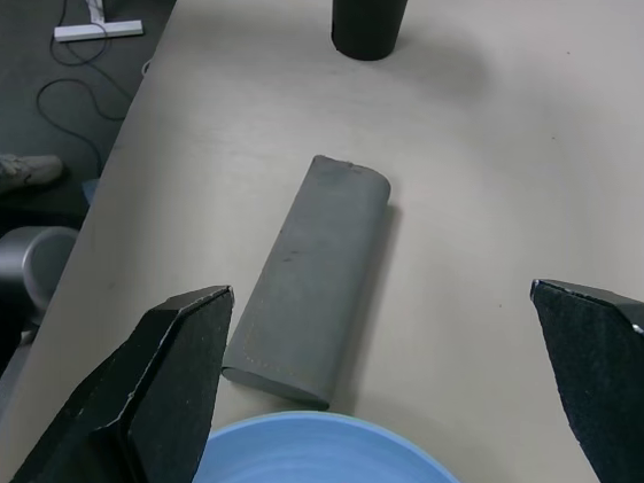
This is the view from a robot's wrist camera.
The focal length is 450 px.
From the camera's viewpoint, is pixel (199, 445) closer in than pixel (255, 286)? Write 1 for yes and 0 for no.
1
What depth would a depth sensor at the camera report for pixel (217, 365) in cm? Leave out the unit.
9.4
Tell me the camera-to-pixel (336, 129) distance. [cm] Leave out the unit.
33.8
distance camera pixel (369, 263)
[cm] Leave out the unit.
25.9
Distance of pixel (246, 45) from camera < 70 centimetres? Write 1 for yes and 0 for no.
1
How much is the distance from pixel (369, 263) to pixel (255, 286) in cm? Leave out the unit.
6.6
